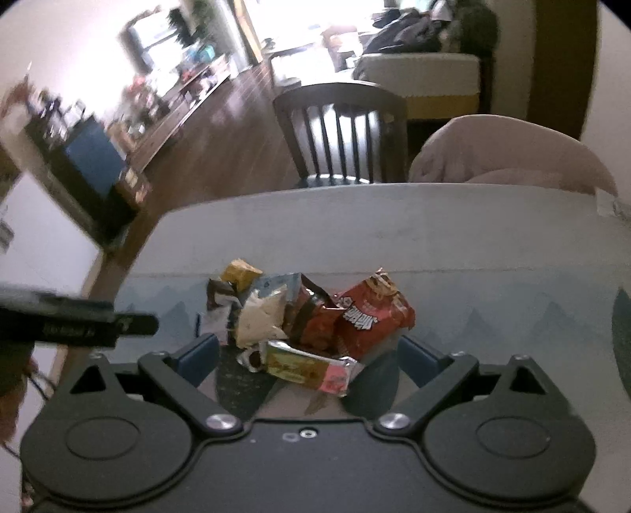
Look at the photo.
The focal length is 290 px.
### does the foil bar packet near (308,366) sit further than 0.58 m away from the lens
nope

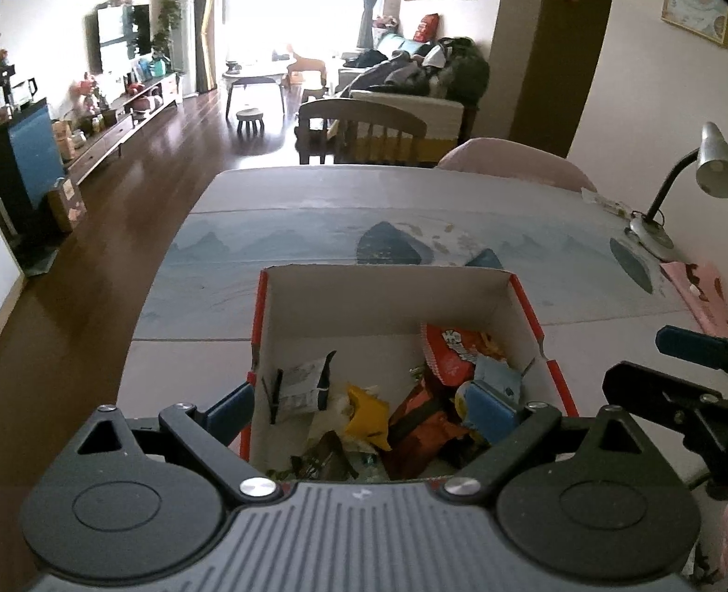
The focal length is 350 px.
### does the spot at (291,102) sit further than 1 m away from the lens
yep

